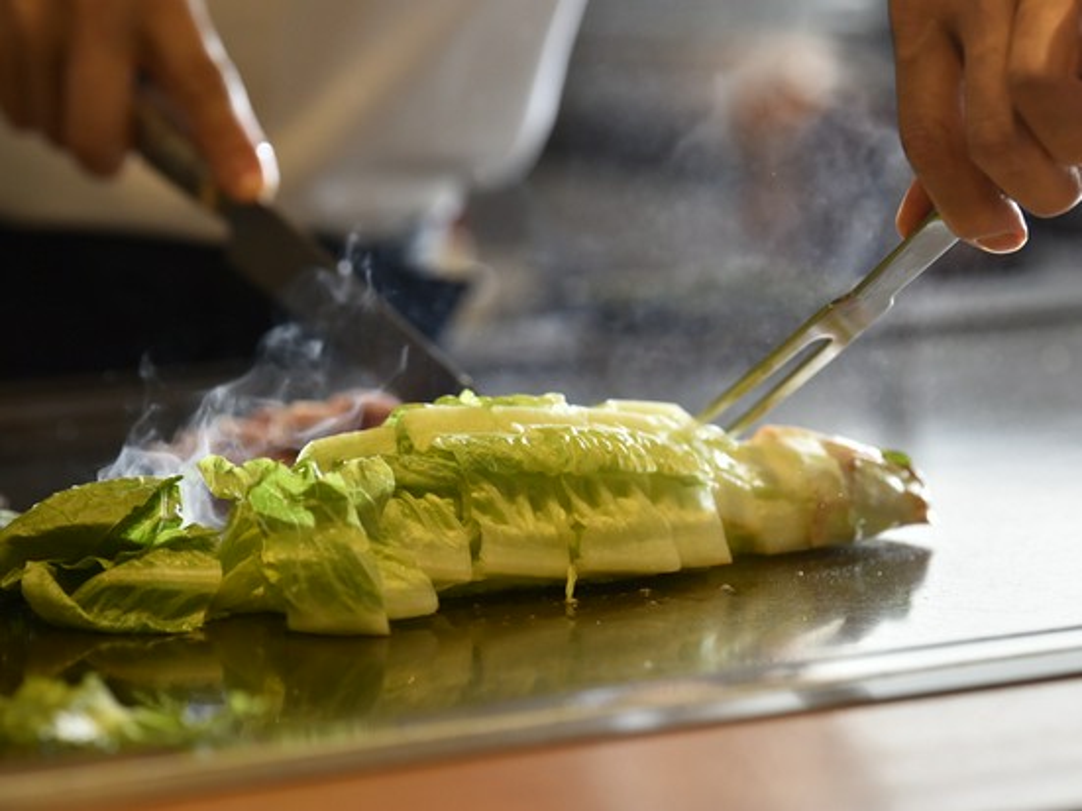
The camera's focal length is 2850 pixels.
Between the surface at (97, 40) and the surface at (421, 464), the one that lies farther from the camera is the surface at (97, 40).
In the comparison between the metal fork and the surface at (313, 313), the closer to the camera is the metal fork.
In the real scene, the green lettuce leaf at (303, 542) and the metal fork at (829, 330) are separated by 7.6 inches, point to point.
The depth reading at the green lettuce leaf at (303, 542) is 31.2 inches.
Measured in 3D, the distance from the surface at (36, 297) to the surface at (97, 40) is 10.4 inches.
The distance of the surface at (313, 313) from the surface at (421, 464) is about 10.0 inches.
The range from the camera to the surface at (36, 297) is 49.9 inches.
